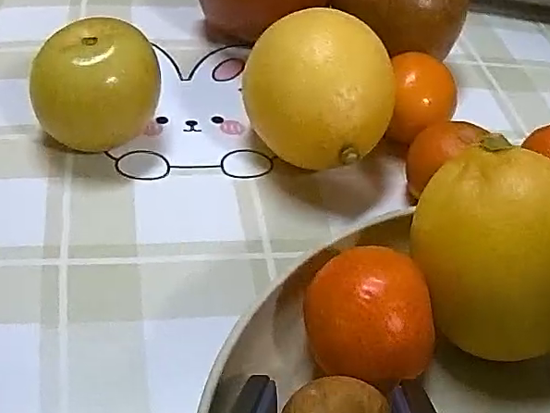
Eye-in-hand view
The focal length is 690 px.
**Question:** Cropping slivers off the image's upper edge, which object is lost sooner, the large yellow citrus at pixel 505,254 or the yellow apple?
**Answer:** the yellow apple

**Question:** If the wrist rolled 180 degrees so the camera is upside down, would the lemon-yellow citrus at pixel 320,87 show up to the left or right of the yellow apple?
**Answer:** left

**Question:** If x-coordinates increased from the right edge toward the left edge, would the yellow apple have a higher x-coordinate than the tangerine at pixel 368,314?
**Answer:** yes

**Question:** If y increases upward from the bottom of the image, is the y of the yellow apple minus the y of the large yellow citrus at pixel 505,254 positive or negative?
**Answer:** positive

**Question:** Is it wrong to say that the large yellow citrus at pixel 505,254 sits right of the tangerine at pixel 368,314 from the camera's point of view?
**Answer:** no

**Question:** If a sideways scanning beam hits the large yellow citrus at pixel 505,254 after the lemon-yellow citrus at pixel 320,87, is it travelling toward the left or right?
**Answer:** right

